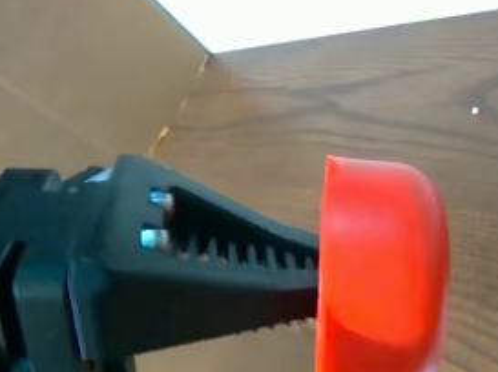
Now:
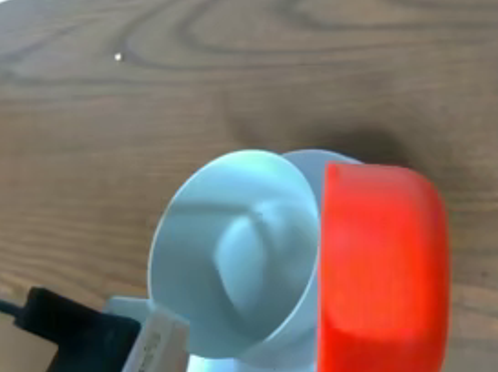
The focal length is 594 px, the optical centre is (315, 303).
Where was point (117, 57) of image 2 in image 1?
[474, 110]
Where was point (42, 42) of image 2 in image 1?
[378, 80]
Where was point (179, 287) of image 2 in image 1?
out of view
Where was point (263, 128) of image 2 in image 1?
out of view
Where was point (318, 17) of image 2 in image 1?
out of view
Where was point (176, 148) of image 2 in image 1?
out of view
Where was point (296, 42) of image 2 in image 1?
out of view
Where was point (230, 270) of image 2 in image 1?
out of view
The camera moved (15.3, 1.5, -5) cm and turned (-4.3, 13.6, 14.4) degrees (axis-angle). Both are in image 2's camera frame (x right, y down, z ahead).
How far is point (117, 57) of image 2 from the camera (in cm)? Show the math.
In image 1: (474, 110)
Lens distortion: small
With the camera's turn undone = (474, 110) rotated by (4.3, -13.6, -14.4) degrees = (275, 49)
Parallax in x = 275 − 117 = 158 px
Pixels from centre = 275 − 315 = -40 px
Depth = (focal length × move right − pixels from centre × move ahead) / parallax = (594 × 15.3 − (-40) × (-5)) / 158 = (9088.2 − 200) / 158 = 8888.2 / 158 = 56.3 cm
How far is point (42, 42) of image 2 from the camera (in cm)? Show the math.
In image 1: (378, 80)
Lens distortion: small
With the camera's turn undone = (378, 80) rotated by (4.3, -13.6, -14.4) degrees = (171, 33)
Parallax in x = 171 − 42 = 129 px
Pixels from centre = 171 − 315 = -144 px
Depth = (focal length × move right − pixels from centre × move ahead) / parallax = (594 × 15.3 − (-144) × (-5)) / 129 = (9088.2 − 720) / 129 = 8368.2 / 129 = 64.9 cm
